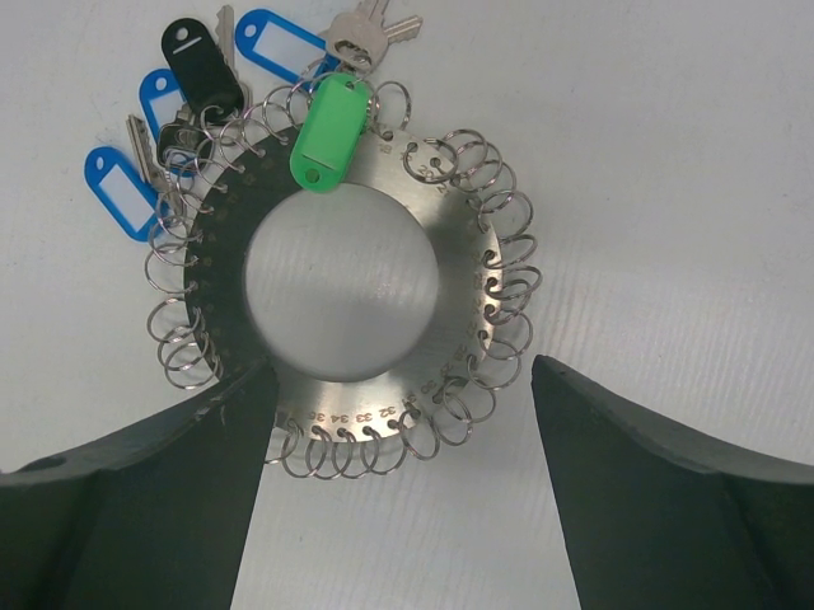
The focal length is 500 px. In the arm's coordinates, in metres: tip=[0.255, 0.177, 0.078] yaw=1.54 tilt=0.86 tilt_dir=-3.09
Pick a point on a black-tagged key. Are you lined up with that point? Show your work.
Black-tagged key: at (207, 81)
Where the gripper would land if lowered vertically: (420, 348)
Offset right in the image ≈ -0.091 m
Offset up in the image ≈ 0.115 m
Image right, in the arm's axes = (cos(yaw), sin(yaw)) = (cos(1.54), sin(1.54)) = (0.031, 1.000)
Image up, in the arm's axes = (-sin(yaw), cos(yaw)) = (-1.000, 0.031)
Move = offset right * image right + offset up * image up = -0.091 * (0.031, 1.000) + 0.115 * (-1.000, 0.031) = (-0.118, -0.087) m
New position = tip + move = (0.255, 0.177) + (-0.118, -0.087) = (0.137, 0.090) m
Distance to move = sqrt((-0.118)^2 + (-0.087)^2) = 0.147 m
Lined up (within 0.02 m)? 0.147 >= 0.02, so no
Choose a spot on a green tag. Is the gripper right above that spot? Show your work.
Green tag: at (323, 151)
Where the gripper would land if lowered vertically: (420, 348)
Offset right in the image ≈ -0.038 m
Offset up in the image ≈ 0.081 m
Image right, in the arm's axes = (cos(yaw), sin(yaw)) = (cos(1.54), sin(1.54)) = (0.031, 1.000)
Image up, in the arm's axes = (-sin(yaw), cos(yaw)) = (-1.000, 0.031)
Move = offset right * image right + offset up * image up = -0.038 * (0.031, 1.000) + 0.081 * (-1.000, 0.031) = (-0.082, -0.035) m
New position = tip + move = (0.255, 0.177) + (-0.082, -0.035) = (0.173, 0.142) m
Distance to move = sqrt((-0.082)^2 + (-0.035)^2) = 0.089 m
Lined up (within 0.02 m)? 0.089 >= 0.02, so no
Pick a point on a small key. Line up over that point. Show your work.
Small key: at (358, 37)
Where the gripper would land if lowered vertically: (420, 348)
Offset right in the image ≈ -0.025 m
Offset up in the image ≈ 0.131 m
Image right, in the arm's axes = (cos(yaw), sin(yaw)) = (cos(1.54), sin(1.54)) = (0.031, 1.000)
Image up, in the arm's axes = (-sin(yaw), cos(yaw)) = (-1.000, 0.031)
Move = offset right * image right + offset up * image up = -0.025 * (0.031, 1.000) + 0.131 * (-1.000, 0.031) = (-0.132, -0.021) m
New position = tip + move = (0.255, 0.177) + (-0.132, -0.021) = (0.123, 0.156) m
Distance to move = sqrt((-0.132)^2 + (-0.021)^2) = 0.134 m
Lined up already (within 0.02 m)? 0.134 >= 0.02, so no
